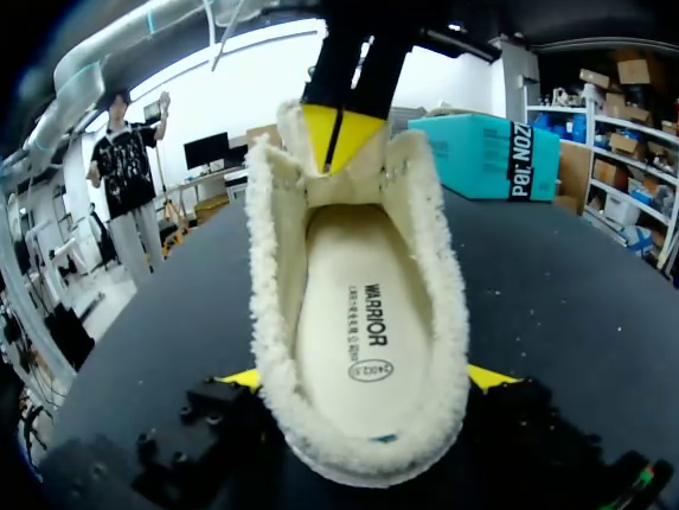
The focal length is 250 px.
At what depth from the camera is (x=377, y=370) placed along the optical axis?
0.086 metres

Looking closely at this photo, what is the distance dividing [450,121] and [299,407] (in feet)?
1.541

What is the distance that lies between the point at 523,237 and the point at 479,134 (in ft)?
0.627

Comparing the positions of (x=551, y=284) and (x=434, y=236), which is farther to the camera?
(x=551, y=284)

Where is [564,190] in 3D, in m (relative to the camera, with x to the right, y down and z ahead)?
(1.823, -0.591, 1.371)

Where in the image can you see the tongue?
[315, 172]

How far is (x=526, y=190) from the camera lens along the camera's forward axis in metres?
0.353

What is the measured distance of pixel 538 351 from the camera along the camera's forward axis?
3.92 inches

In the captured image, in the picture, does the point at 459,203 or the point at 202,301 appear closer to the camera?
the point at 202,301

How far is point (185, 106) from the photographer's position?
2.571m

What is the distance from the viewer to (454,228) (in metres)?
0.264

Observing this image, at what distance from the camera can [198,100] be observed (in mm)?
2583

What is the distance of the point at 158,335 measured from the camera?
0.153 metres

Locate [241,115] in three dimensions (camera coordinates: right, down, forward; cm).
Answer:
(-136.4, -187.9, 279.0)

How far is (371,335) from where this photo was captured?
0.338 feet

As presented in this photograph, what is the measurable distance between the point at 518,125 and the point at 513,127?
13mm

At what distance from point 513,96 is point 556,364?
4.213 metres

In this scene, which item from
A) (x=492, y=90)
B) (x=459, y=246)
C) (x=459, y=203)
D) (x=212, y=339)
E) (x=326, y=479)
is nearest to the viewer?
(x=326, y=479)
